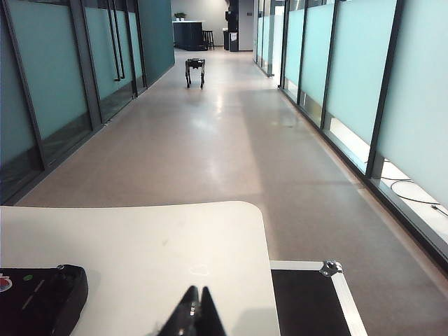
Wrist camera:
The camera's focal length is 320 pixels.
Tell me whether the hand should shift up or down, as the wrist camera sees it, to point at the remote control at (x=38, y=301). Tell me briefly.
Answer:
Nudge it down.
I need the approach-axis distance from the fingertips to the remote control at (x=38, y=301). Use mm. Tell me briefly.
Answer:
160 millimeters forward.
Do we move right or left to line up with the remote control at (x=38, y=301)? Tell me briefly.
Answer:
Left.
